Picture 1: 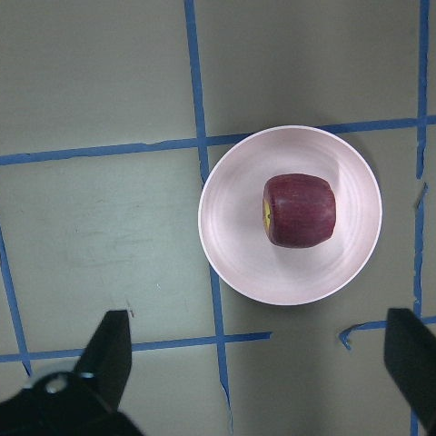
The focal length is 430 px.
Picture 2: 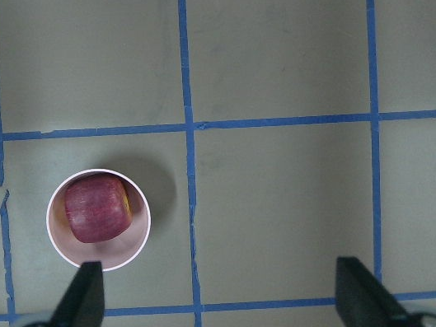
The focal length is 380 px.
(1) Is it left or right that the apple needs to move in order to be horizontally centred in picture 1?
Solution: left
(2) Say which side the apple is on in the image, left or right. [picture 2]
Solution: left
